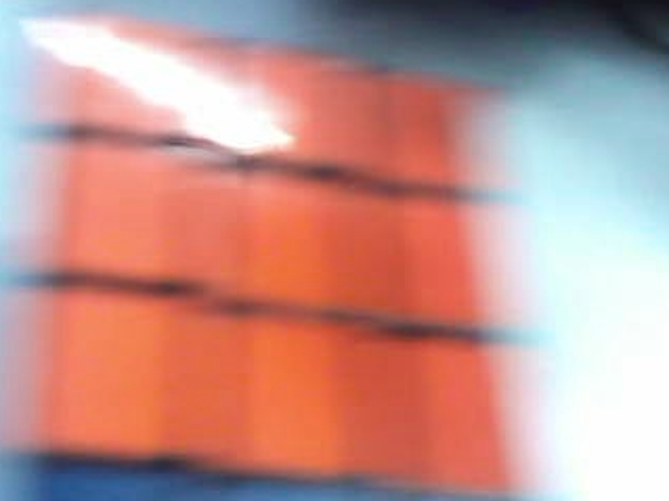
what depth is the point at [389, 63] at
(Unit: cm)
=> 21 cm
Give me the range from the camera to the point at [401, 170]. (Unit: cm)
=> 12 cm
I wonder if the point at [437, 105] is further away from the camera than the point at [605, 162]. Write 1 for yes and 0 for no.
=> 0
what depth is the point at [659, 298] at
(Unit: cm)
=> 20 cm
What's the camera depth reading for the point at [613, 195], in cm?
=> 21 cm
What's the range from the camera to the point at [300, 13], in cm?
=> 21 cm
